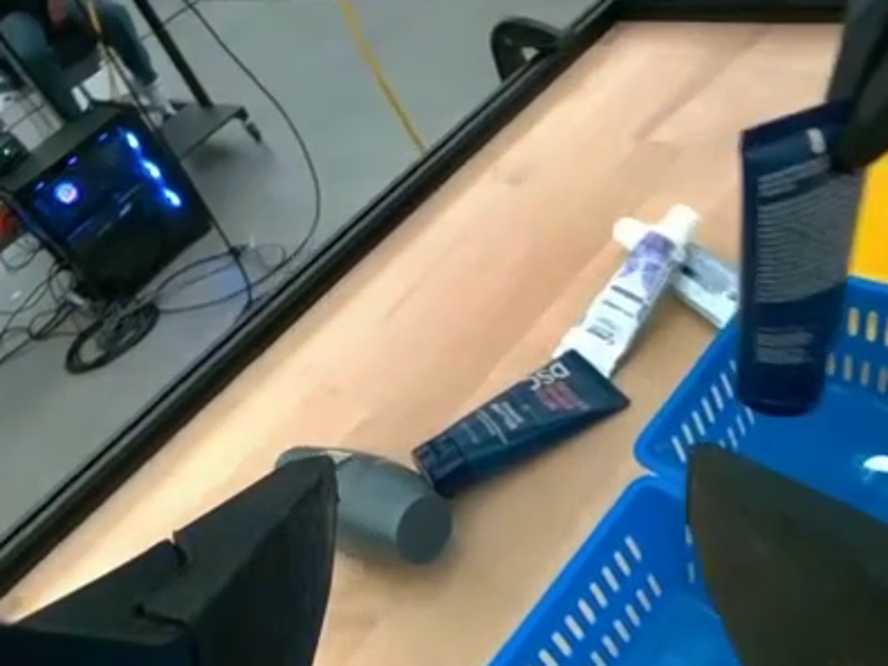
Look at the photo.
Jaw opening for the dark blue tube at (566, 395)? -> 3.4 cm
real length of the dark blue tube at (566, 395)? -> 10.1 cm
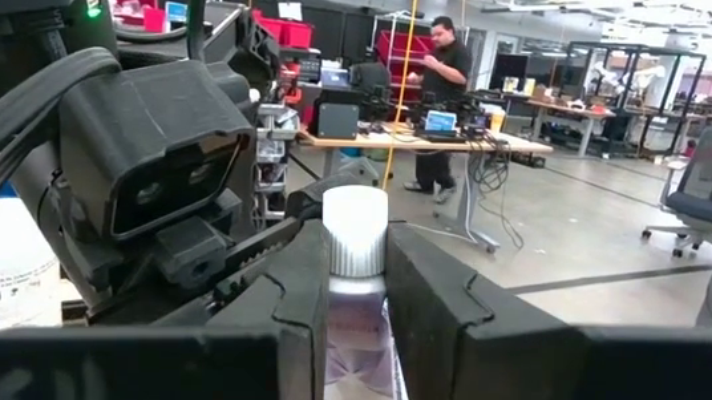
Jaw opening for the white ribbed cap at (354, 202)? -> 1.4 cm
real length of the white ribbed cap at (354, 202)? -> 2.1 cm
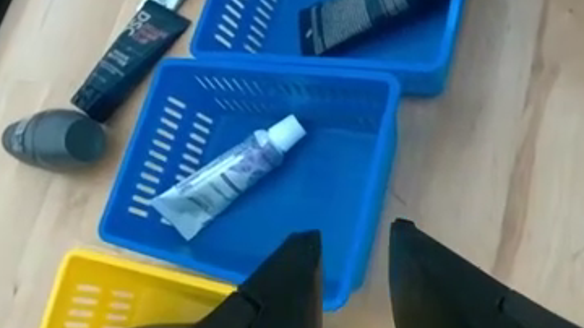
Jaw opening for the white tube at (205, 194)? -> 2.5 cm
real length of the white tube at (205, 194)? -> 9.8 cm
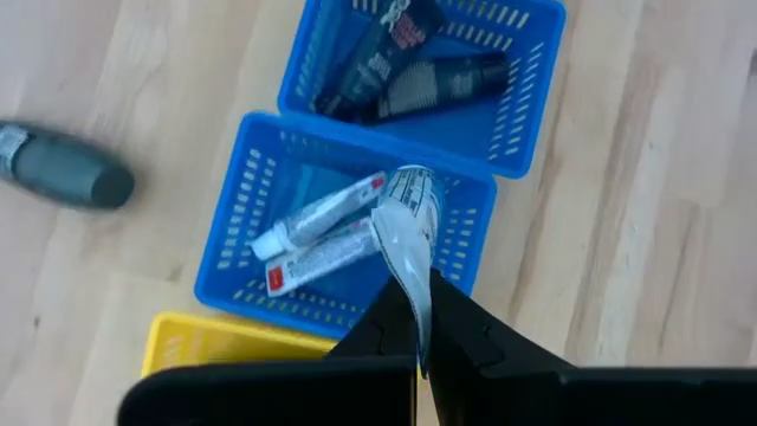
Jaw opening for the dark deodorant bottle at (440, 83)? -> 3.4 cm
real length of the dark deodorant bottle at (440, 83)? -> 8.7 cm
